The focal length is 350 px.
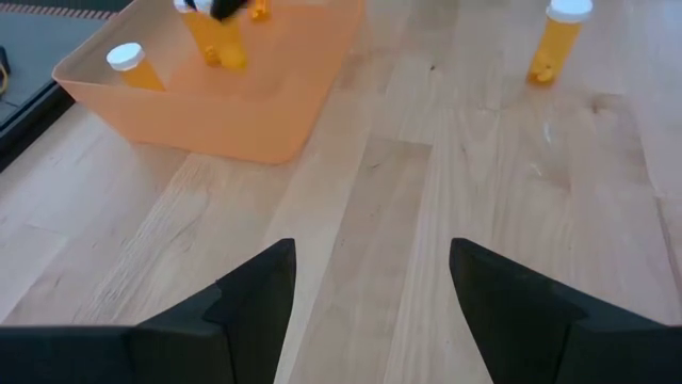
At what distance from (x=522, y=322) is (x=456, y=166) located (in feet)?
0.60

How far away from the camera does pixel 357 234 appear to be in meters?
0.22

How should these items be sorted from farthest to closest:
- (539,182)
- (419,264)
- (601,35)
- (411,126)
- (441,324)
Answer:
(601,35) → (411,126) → (539,182) → (419,264) → (441,324)

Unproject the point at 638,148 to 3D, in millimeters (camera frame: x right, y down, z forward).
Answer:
(202, -32, 234)

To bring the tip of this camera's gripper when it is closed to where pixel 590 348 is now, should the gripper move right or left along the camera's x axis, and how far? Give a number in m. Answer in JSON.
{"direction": "right", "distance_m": 0.029}

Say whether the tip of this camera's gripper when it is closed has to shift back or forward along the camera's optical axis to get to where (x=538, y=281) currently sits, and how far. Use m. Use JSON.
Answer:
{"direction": "back", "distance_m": 0.035}

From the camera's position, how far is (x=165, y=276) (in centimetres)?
21.8

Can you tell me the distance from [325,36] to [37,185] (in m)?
0.28

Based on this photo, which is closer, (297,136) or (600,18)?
(297,136)

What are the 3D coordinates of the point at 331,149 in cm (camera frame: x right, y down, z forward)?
(-0.9, -3.5, 26.4)

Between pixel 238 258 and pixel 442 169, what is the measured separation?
0.15 m

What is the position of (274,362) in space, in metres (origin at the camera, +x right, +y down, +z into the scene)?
(-0.017, 0.042, 0.086)

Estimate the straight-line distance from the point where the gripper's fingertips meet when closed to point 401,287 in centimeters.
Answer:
9.8

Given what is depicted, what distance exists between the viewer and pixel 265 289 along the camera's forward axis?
7.7 centimetres

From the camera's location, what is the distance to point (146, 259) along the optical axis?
22.6 cm

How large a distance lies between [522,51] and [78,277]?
0.39m

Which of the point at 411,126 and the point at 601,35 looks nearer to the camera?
the point at 411,126

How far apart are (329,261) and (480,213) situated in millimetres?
100

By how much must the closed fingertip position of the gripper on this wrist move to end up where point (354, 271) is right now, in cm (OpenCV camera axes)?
(-0.4, 2.6, 9.7)

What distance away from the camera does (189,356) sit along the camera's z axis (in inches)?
1.89

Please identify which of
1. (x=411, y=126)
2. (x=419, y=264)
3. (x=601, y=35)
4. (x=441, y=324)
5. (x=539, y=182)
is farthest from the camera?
(x=601, y=35)

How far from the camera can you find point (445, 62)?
0.31m

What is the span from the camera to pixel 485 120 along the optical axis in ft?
0.87

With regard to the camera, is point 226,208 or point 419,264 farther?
point 226,208

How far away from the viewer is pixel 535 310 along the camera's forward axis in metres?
0.07

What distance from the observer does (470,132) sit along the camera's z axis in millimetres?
259

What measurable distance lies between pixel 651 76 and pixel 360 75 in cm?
23.3
